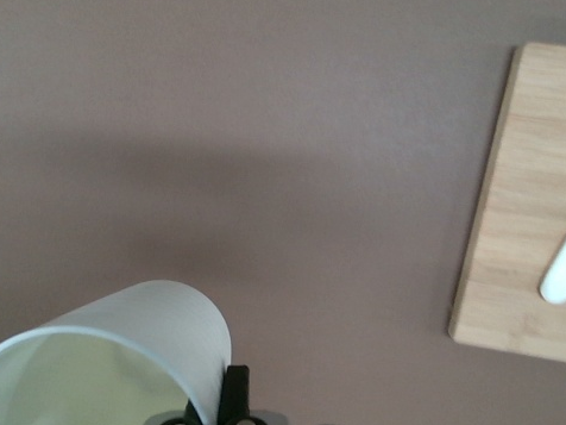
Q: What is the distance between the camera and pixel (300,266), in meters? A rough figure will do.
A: Approximately 0.39m.
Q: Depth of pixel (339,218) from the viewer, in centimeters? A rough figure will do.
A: Approximately 38cm.
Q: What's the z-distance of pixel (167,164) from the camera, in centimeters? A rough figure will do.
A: Approximately 38cm.
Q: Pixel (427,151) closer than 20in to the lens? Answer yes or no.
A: Yes.
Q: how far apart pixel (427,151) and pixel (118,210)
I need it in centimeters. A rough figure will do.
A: Approximately 26cm.
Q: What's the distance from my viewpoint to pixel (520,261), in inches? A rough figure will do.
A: Approximately 15in.
